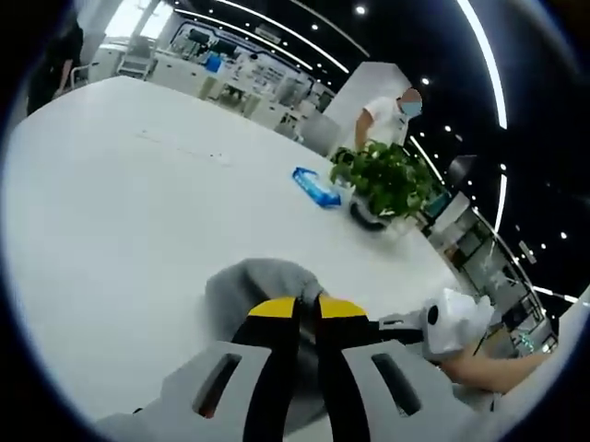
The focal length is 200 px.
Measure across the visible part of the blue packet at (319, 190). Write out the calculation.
Actual size ≈ 17.8 cm
Edges: (296, 169), (335, 205)
Apparent size = sqrt((335 - 296)^2 + (205 - 169)^2) = 53 px
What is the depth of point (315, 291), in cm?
12.7
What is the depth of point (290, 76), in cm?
468.8
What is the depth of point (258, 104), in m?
2.367
